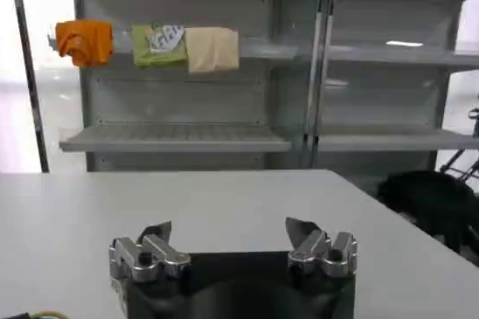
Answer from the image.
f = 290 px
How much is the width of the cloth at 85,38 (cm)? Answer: 18.3 cm
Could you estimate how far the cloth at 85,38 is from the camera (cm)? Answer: 99.2 cm
